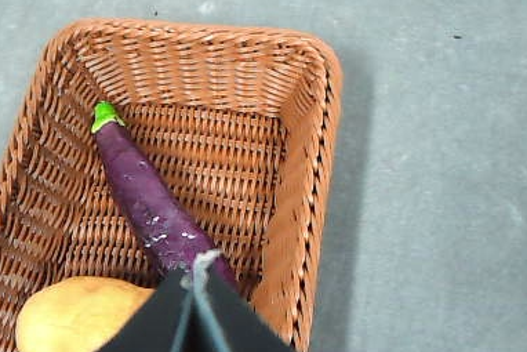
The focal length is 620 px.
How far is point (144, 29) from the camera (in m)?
0.40
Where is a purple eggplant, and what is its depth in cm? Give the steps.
Location: (170, 235)
Endpoints: (120, 205), (160, 175)
Size in pixels = √((160 - 120)² + (205 - 175)²) = 50 px
True size ≈ 3.0 cm
Depth = focal length × true size / size in pixels = 620 × 3.0 / 50 = 37.2 cm
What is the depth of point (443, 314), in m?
0.36
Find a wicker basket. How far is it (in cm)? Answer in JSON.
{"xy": [232, 108], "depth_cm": 43.0}
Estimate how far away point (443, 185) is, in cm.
39.7
